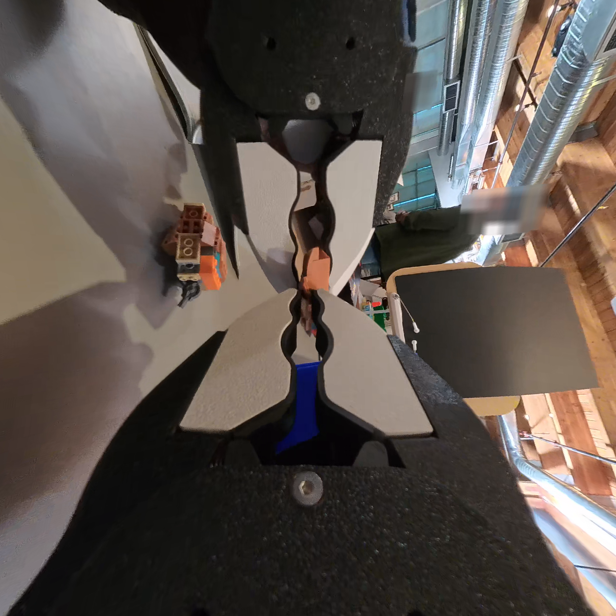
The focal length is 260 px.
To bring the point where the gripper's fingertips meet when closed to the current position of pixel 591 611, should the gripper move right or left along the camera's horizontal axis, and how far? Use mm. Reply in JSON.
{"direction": "right", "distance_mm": 46}

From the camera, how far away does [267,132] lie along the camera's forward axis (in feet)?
0.405

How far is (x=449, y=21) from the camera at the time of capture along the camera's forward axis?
491.7 centimetres

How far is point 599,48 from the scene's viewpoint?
1856 mm

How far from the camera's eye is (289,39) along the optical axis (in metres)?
0.097

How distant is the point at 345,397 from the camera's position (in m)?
0.072

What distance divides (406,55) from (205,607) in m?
0.169

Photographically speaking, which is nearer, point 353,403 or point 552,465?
point 353,403

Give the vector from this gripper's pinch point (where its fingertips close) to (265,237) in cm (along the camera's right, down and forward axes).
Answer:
(-2.2, -2.8, -0.9)

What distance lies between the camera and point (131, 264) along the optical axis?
185mm

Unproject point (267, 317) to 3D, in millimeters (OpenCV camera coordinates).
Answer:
(-16, 4, 104)

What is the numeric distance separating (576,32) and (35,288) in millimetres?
3662

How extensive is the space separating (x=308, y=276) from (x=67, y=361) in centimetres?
14.0

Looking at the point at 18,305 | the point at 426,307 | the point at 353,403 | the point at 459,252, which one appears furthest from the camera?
the point at 459,252

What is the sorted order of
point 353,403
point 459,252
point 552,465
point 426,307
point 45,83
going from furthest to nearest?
point 552,465, point 459,252, point 426,307, point 45,83, point 353,403

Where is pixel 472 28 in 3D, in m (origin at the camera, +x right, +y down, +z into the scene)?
(2.674, -4.548, 4.204)

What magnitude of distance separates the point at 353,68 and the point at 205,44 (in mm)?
57

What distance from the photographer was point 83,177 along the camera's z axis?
164 millimetres

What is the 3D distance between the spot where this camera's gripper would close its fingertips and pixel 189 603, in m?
0.120

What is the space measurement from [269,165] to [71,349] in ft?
0.484

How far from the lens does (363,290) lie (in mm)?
4421

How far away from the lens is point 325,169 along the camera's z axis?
123mm

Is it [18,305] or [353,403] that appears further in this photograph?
[18,305]

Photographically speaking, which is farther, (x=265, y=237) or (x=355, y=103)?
(x=265, y=237)

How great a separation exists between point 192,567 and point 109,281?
180 millimetres

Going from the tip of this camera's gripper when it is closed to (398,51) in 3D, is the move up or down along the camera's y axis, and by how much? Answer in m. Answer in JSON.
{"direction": "up", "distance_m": 0.093}

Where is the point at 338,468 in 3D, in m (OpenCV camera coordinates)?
(0.006, 0.033, 0.053)
